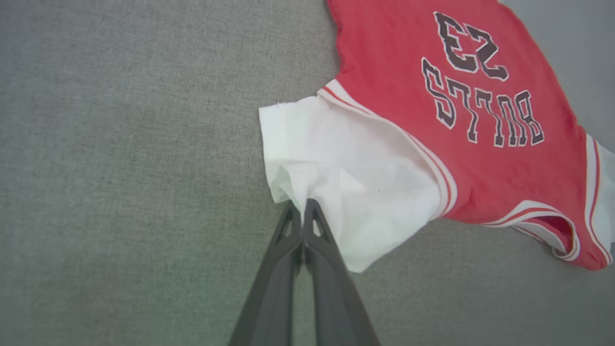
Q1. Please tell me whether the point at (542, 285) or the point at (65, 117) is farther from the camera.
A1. the point at (542, 285)

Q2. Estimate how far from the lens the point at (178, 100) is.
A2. 14.4cm

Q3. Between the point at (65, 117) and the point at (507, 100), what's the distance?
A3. 36.3cm

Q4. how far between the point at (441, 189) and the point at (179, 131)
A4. 15.0cm

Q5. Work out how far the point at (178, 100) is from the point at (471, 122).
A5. 23.4cm

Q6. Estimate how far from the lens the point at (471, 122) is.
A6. 20.7cm

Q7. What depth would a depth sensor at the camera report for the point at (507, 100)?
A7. 23.6cm

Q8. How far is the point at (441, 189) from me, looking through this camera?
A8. 12.0cm

